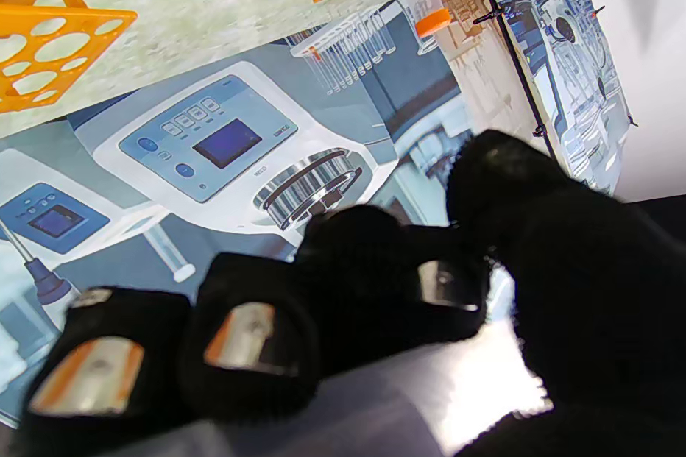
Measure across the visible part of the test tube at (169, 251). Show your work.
Actual size ≈ 9.9 cm
Endpoints: (152, 227), (187, 277)
Apparent size = √((187 - 152)² + (277 - 227)²) = 61 px
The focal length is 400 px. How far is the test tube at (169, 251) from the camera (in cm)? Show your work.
Depth = focal length · actual size / apparent size = 400 · 9.9 / 61 = 64.9 cm
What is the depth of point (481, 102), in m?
2.40
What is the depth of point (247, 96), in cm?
82.9
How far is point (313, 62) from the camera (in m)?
1.00
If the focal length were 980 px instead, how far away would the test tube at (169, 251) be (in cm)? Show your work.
Depth = focal length · actual size / apparent size = 980 · 9.9 / 61 = 159.0 cm
